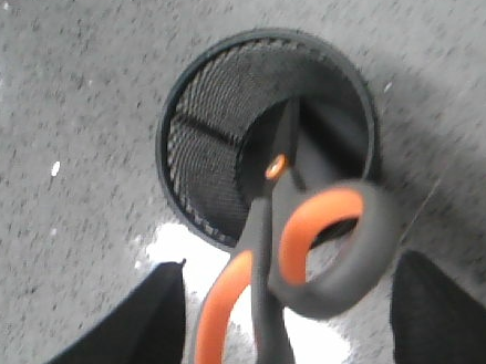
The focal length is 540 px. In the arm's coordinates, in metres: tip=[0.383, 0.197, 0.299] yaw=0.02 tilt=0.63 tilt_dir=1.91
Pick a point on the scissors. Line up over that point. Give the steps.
Scissors: pixel (289, 216)
Spot straight below the gripper: (301, 295)
Gap right in the picture: about -0.007 m
Gap up in the picture: about 0.020 m
Picture right, in the arm's axes = (cos(yaw), sin(yaw)) = (cos(0.02), sin(0.02)) = (1.000, 0.020)
Picture up, in the arm's axes = (-sin(yaw), cos(yaw)) = (-0.020, 1.000)
Move = gap right * picture right + gap up * picture up = -0.007 * (1.000, 0.020) + 0.020 * (-0.020, 1.000) = (-0.007, 0.020) m
Target = tip + move = (0.383, 0.197) + (-0.007, 0.020) = (0.376, 0.217) m
Length of the move = sqrt((-0.007)^2 + 0.020^2) = 0.021 m
Lined up to begin with (within 0.02 m)? 0.021 >= 0.02, so no
